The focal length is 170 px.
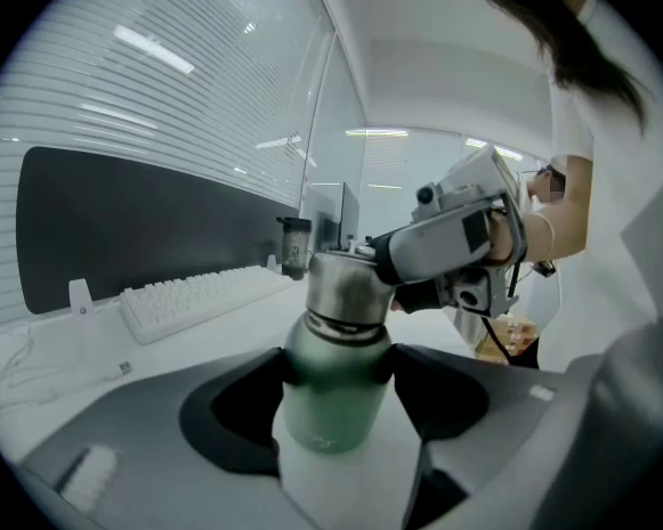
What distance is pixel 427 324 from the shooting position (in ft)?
1.07

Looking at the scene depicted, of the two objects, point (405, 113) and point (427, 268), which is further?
point (405, 113)

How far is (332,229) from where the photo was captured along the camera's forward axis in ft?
3.89

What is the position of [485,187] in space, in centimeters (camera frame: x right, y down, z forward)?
(12.4, -6.3, 10.4)

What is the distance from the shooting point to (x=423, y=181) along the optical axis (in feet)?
5.39

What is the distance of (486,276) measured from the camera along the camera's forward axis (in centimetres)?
11.7

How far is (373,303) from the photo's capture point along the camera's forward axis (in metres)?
0.09

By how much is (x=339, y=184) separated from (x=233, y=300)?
117.7cm

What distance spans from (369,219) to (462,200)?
1.83 m

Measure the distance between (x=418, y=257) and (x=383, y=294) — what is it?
25 millimetres

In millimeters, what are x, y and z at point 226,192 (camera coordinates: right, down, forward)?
(-264, -184, 376)

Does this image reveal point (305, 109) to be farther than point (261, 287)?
Yes

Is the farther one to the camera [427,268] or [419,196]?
[419,196]

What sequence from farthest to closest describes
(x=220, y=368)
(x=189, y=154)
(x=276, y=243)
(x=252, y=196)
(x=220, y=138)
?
1. (x=276, y=243)
2. (x=252, y=196)
3. (x=220, y=138)
4. (x=189, y=154)
5. (x=220, y=368)

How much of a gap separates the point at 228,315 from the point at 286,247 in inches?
11.27

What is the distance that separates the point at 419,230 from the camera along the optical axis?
79 mm

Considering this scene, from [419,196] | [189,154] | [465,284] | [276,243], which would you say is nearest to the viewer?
[465,284]

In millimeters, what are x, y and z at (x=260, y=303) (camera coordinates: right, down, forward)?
(-141, 77, 325)

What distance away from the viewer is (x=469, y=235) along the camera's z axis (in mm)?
76

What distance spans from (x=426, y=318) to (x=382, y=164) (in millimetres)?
1907

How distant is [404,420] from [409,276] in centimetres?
14.6

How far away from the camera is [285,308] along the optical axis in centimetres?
32.9

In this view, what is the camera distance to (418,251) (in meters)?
0.08
